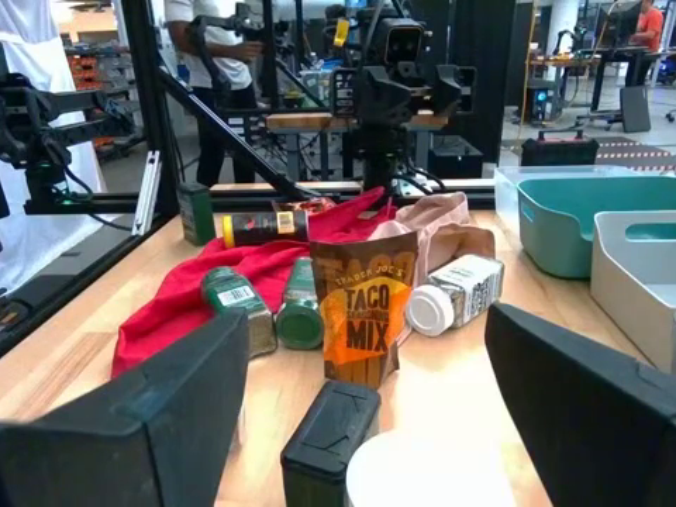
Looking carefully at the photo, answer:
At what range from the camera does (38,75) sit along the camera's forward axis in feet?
9.657

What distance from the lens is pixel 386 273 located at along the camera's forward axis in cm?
31.2

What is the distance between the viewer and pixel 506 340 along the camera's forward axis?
9.8 cm

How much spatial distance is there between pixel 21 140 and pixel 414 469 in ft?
2.640

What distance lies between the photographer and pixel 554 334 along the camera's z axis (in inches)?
3.52

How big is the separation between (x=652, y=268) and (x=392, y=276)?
0.329 m

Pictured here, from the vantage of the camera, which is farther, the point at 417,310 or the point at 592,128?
the point at 592,128

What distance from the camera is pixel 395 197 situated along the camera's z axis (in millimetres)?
738

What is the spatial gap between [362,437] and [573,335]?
0.458 ft

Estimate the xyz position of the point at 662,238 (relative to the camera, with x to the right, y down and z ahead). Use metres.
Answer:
(0.329, -0.015, 0.475)

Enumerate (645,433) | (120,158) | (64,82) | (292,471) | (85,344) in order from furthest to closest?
(120,158) → (64,82) → (85,344) → (292,471) → (645,433)

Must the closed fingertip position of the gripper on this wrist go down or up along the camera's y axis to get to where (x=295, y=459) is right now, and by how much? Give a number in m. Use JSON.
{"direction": "down", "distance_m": 0.068}

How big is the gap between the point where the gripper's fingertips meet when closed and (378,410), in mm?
129

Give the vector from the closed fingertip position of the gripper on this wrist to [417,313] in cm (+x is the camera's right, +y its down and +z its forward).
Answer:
(6.4, 3.5, 30.5)

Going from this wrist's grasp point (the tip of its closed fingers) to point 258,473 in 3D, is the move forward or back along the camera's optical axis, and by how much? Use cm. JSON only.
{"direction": "forward", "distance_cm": 17.4}

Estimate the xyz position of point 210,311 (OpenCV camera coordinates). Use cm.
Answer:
(-12.6, 5.8, 44.9)

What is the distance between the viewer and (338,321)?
33.1 centimetres

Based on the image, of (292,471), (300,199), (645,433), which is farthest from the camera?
(300,199)

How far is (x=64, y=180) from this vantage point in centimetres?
81.4

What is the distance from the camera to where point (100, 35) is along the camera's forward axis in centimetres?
403.1

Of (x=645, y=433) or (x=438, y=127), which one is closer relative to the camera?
(x=645, y=433)

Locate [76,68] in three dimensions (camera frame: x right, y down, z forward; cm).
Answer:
(-239.0, -169.5, 407.8)

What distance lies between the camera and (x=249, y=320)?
1.231 ft

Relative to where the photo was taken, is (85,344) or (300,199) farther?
(300,199)

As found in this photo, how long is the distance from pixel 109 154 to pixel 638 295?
17.055ft

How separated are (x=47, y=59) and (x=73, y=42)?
3.827ft

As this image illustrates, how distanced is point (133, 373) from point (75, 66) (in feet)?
16.250
